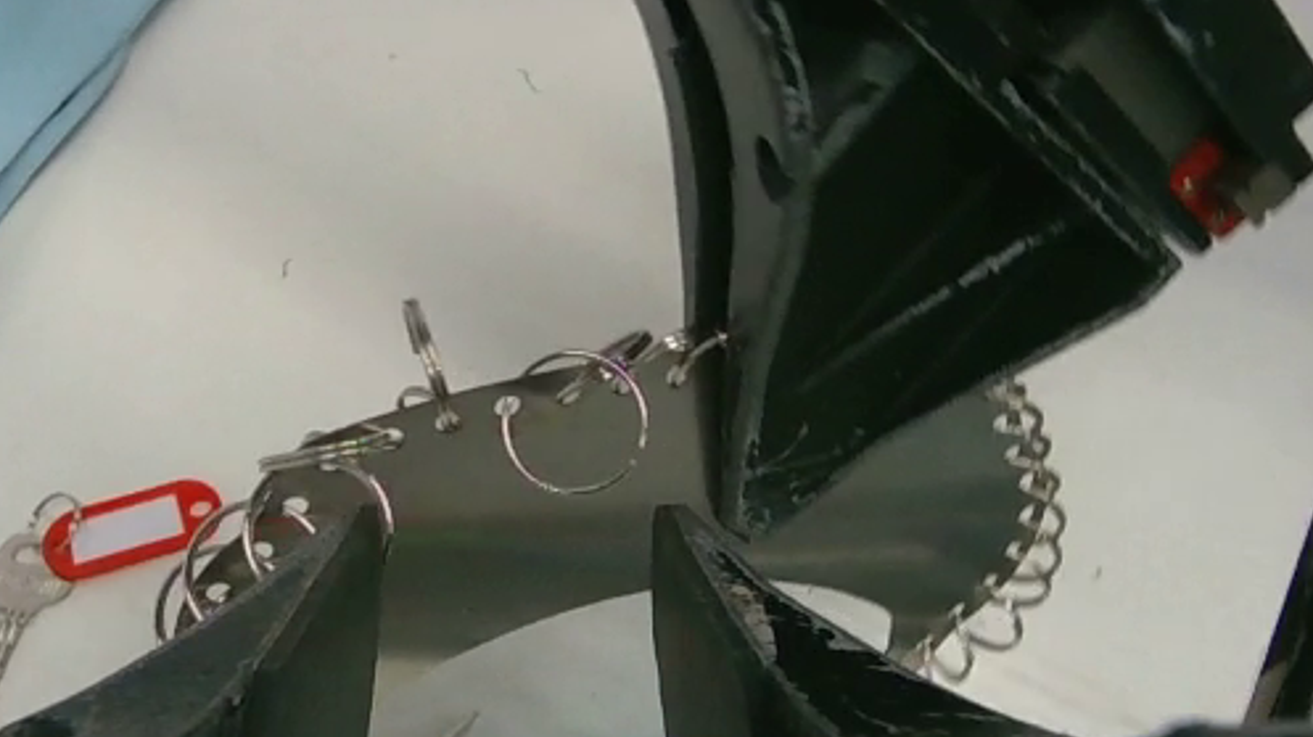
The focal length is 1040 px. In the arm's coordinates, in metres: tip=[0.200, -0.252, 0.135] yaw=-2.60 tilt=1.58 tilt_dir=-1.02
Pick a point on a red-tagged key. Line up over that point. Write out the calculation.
Red-tagged key: at (141, 526)
Where the gripper would land: (515, 594)
Gap right in the image ≈ -0.105 m
Gap up in the image ≈ 0.075 m
Image right, in the arm's axes = (cos(yaw), sin(yaw)) = (cos(-2.60), sin(-2.60)) = (-0.857, -0.516)
Image up, in the arm's axes = (-sin(yaw), cos(yaw)) = (0.516, -0.857)
Move = gap right × image right + gap up × image up = -0.105 × (-0.857, -0.516) + 0.075 × (0.516, -0.857) = (0.129, -0.010) m
New position = tip + move = (0.200, -0.252) + (0.129, -0.010) = (0.329, -0.262) m
Length of the move = √(0.129² + (-0.010)²) = 0.129 m
Lined up before the move (within 0.02 m)? 0.129 ≥ 0.02, so no
